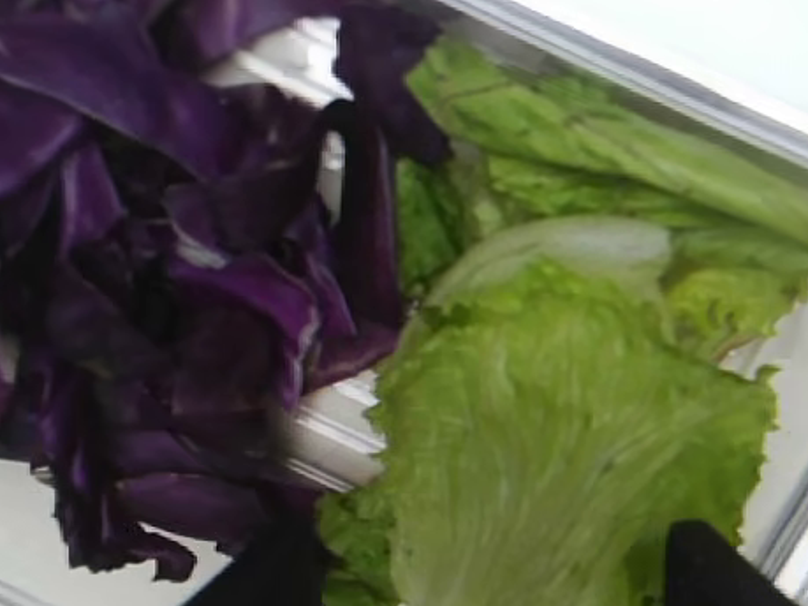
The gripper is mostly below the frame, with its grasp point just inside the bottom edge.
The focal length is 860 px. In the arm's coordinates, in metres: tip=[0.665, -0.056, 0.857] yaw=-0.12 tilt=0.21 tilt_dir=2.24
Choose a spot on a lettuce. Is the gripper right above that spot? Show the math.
Lettuce: at (560, 465)
Going straight down, the gripper lands at: (515, 507)
Error right in the image ~ 0.007 m
Error up in the image ~ 0.008 m
Image right, in the arm's axes = (cos(yaw), sin(yaw)) = (cos(-0.12), sin(-0.12)) = (0.993, -0.120)
Image up, in the arm's axes = (-sin(yaw), cos(yaw)) = (0.120, 0.993)
Move = error right * image right + error up * image up = 0.007 * (0.993, -0.120) + 0.008 * (0.120, 0.993) = (0.008, 0.007) m
New position = tip + move = (0.665, -0.056) + (0.008, 0.007) = (0.673, -0.049) m
Length of the move = sqrt(0.008**2 + 0.007**2) = 0.011 m
Lined up (within 0.02 m)? 0.011 < 0.02, so yes
